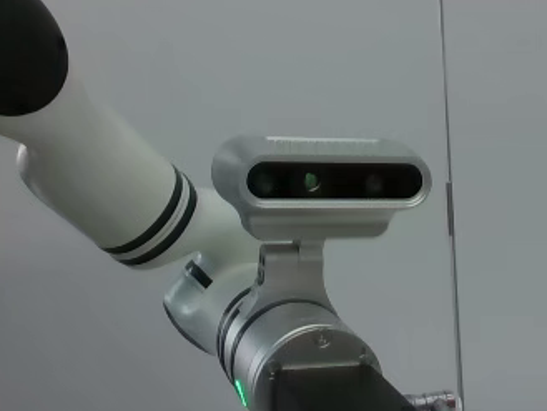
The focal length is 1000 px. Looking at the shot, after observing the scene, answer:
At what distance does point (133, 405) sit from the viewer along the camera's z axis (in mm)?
857

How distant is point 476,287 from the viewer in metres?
0.827

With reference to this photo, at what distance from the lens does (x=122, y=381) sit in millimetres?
856

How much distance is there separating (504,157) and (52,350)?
406 mm

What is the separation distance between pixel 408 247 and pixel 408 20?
0.186 meters

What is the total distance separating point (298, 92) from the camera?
2.702 ft

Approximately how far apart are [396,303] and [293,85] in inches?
7.89

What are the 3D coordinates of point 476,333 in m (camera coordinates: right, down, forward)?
(0.169, 0.107, 0.832)

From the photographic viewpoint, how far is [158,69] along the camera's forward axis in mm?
833

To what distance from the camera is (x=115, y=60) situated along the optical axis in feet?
2.743

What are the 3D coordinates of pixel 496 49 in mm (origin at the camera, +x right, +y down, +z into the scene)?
(180, -127, 803)

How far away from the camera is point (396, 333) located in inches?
33.03

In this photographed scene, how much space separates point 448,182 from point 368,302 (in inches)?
4.74

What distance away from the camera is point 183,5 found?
0.826 meters

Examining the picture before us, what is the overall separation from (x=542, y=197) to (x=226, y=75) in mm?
278

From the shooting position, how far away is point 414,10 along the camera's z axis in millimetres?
806

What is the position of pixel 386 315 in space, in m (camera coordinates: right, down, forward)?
(0.094, 0.092, 0.838)

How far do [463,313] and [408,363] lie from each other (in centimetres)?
6.2
